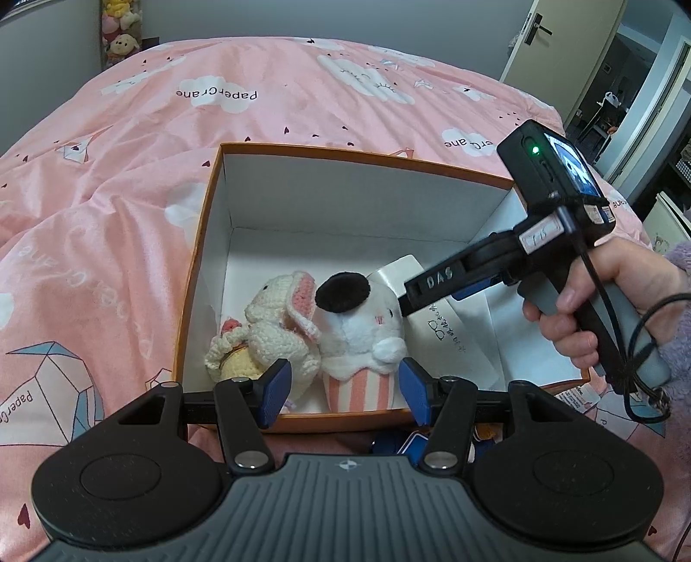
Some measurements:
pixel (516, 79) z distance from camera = 161.8 centimetres.
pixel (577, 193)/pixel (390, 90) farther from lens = Pixel (390, 90).
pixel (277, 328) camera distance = 21.0 centimetres.
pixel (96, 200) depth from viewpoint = 27.2 centimetres.
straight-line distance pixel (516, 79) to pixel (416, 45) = 72.3 centimetres.
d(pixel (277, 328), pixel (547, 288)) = 18.6 centimetres.
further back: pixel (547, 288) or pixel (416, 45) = Pixel (416, 45).
